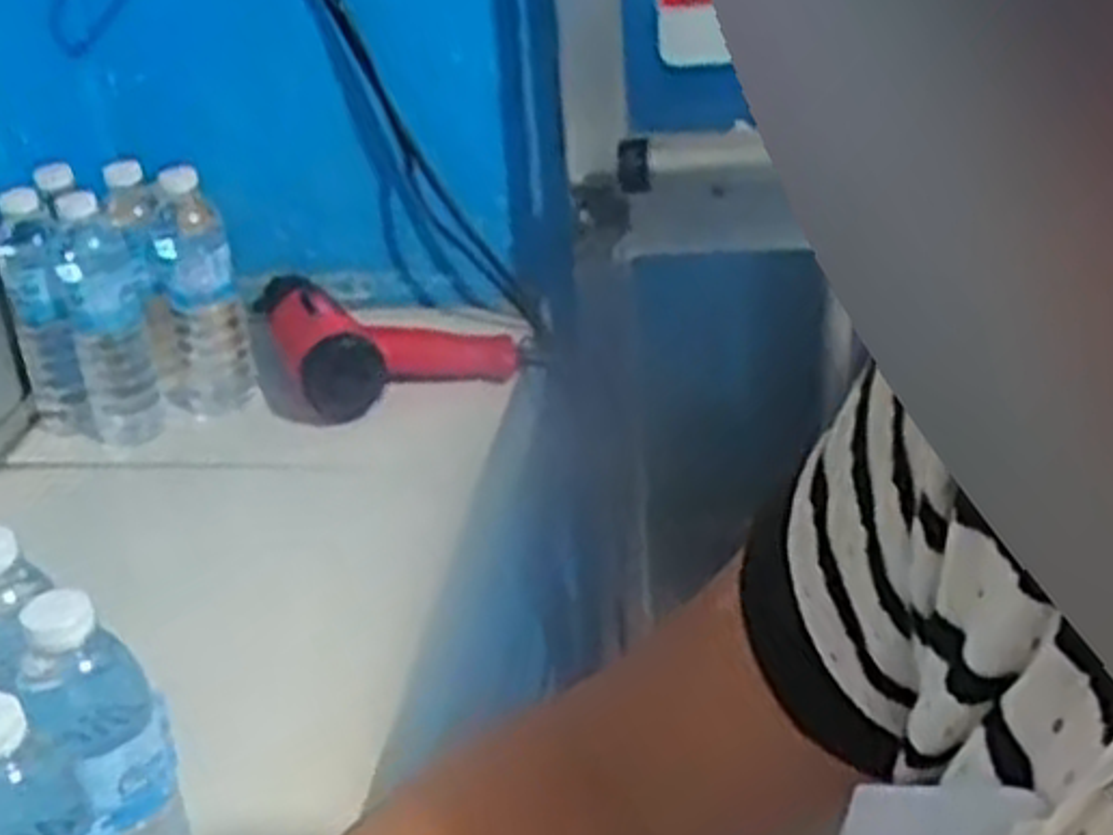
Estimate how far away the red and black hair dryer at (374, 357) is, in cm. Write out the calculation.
Endpoints: (253, 304), (513, 376)
Physical span ~ 23.4 cm
Span in the image = sqrt((513 - 253)**2 + (376 - 304)**2) = 270 px
Focal length ~ 1410 px
Distance = focal length * physical span / span in the image = 1410 * 23.4 / 270 = 122.2 cm
